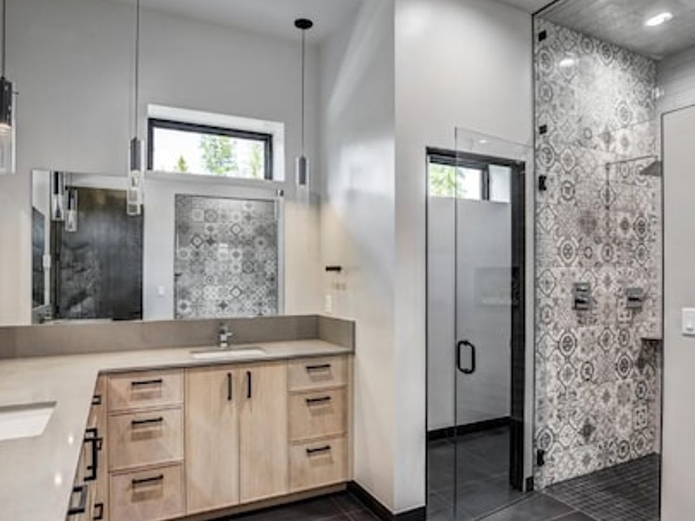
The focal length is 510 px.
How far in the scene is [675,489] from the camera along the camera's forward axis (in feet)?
7.59

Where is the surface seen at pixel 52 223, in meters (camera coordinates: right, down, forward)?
(-1.76, -0.21, 3.22)

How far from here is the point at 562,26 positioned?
345 centimetres

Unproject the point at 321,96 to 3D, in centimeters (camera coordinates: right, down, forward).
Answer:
(-18, -121, 390)

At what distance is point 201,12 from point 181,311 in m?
1.96

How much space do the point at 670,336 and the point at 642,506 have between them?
1240mm

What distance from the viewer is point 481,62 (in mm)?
3146

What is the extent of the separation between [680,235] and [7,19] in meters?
3.88

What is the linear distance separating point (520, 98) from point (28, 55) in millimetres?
2990

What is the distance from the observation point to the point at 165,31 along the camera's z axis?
3530 millimetres

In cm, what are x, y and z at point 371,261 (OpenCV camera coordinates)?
(16, 1, 310)

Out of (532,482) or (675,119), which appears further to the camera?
(532,482)

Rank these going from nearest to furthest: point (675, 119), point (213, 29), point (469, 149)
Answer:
point (675, 119) → point (469, 149) → point (213, 29)

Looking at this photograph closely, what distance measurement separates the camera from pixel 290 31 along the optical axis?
147 inches

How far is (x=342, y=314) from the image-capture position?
3.49 metres

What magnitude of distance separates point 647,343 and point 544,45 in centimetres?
229

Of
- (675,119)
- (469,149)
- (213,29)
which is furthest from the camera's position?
(213,29)

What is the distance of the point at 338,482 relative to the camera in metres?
3.21

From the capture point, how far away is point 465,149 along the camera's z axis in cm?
298

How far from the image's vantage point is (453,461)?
3005mm

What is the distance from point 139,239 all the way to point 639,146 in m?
3.56

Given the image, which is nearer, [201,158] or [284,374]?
[284,374]

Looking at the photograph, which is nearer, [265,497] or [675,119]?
[675,119]
